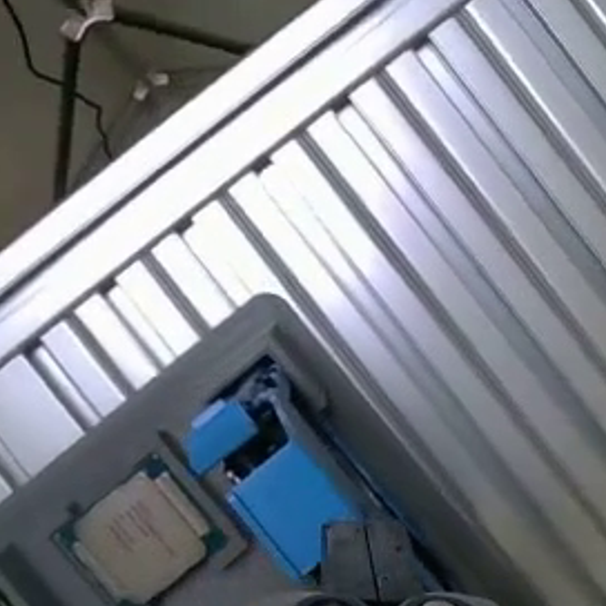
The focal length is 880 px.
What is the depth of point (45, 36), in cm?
122.5
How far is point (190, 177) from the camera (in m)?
0.358
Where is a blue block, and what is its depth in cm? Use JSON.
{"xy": [286, 502], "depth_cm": 19.8}
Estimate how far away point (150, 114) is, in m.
1.153
